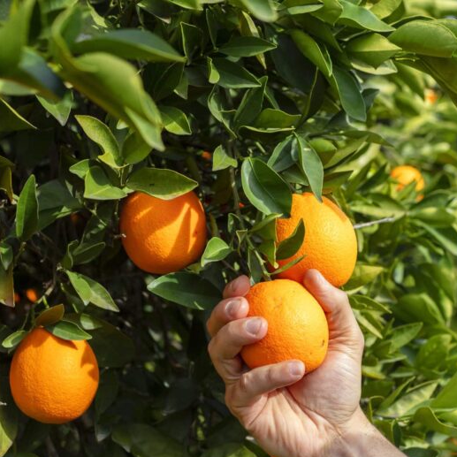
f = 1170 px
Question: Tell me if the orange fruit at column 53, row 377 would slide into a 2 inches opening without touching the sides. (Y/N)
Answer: N

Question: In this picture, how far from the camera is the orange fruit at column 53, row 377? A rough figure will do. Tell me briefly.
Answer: I'd say 42 inches.

